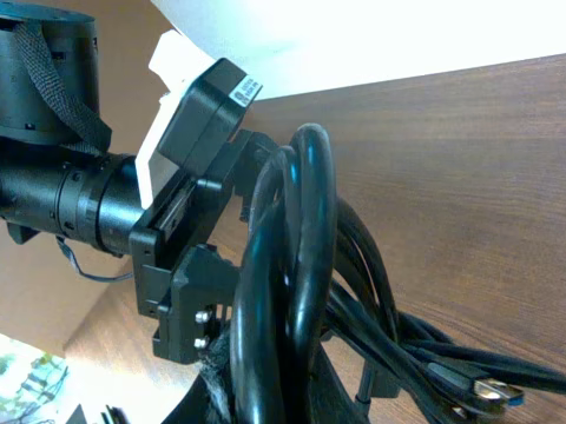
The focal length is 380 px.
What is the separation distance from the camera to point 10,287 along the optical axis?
832mm

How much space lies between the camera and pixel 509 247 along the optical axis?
1.309ft

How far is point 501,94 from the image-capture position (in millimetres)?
529

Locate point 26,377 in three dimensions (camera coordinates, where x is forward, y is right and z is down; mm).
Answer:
(2397, -1651, 1068)

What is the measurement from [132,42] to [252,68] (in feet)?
0.970

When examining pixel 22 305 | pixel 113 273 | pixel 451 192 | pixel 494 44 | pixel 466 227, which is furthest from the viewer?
pixel 113 273

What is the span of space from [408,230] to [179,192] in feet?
1.183

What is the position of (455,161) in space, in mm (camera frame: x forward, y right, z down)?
(509, 227, -66)

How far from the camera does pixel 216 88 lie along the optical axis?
0.507 feet

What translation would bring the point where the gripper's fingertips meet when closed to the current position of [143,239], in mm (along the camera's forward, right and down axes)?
(76, -60, -22)

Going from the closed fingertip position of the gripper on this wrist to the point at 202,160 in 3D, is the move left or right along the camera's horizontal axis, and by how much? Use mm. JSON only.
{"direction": "left", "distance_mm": 33}

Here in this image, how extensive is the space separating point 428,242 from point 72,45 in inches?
16.15

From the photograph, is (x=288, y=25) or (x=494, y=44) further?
(x=288, y=25)

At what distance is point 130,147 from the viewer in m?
0.942

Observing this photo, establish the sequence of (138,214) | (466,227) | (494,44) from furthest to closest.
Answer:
(494,44) > (466,227) > (138,214)

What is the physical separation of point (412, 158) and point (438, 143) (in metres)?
0.040

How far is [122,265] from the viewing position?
38.16 inches

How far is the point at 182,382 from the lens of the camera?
57.8 cm

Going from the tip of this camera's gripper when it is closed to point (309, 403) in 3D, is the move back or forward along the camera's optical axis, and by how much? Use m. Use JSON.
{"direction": "back", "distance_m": 0.036}

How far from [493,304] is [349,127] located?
0.423 metres

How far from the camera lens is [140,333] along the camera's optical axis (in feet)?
2.392

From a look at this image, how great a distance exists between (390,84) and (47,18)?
2.093 feet

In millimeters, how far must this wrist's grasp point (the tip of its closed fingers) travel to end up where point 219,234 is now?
679

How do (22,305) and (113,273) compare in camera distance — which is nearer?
(22,305)

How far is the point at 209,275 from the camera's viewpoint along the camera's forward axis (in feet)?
0.529

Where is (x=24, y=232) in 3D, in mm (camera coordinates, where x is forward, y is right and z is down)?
(221, -154, 12)

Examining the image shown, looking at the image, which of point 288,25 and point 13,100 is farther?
point 288,25
